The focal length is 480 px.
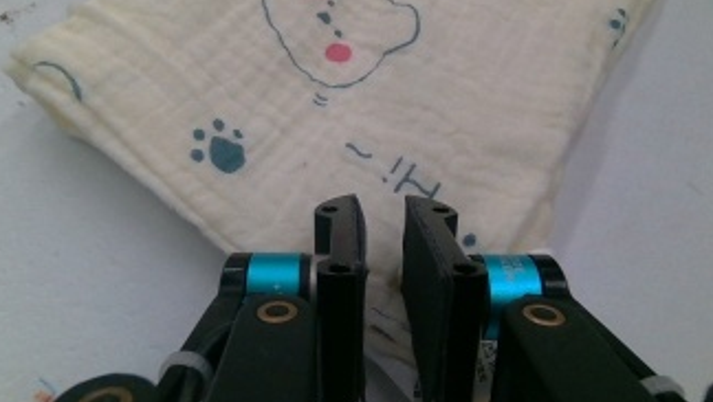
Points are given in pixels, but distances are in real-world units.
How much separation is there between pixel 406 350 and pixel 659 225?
8.2cm

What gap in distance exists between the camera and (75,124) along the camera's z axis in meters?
0.10

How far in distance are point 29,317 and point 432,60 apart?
0.13 m

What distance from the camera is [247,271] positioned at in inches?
3.17

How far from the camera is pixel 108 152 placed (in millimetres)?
105

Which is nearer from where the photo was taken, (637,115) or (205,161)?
(205,161)

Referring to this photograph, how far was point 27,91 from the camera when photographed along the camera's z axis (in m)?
0.11

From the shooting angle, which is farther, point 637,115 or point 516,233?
point 637,115

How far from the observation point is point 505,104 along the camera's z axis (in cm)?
13.5

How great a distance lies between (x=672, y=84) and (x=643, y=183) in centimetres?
4.3

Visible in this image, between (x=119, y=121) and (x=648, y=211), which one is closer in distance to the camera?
(x=119, y=121)

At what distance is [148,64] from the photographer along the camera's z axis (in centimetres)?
11.5

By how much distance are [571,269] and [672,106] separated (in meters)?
0.07

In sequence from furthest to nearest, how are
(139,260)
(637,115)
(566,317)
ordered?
(637,115) → (139,260) → (566,317)

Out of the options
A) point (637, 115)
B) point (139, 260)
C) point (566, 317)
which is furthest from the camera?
point (637, 115)

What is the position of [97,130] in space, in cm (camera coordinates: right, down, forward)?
(-5.8, -1.6, 10.5)

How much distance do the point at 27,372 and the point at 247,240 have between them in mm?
58

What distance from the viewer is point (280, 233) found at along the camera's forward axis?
103 millimetres

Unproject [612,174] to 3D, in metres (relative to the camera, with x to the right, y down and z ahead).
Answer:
(0.071, -0.007, 0.136)

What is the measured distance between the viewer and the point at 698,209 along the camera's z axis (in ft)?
0.43

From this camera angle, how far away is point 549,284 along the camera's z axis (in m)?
0.08

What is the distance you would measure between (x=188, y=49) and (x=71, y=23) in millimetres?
28

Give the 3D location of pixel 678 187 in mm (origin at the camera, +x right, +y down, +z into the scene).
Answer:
(89, -4, 135)
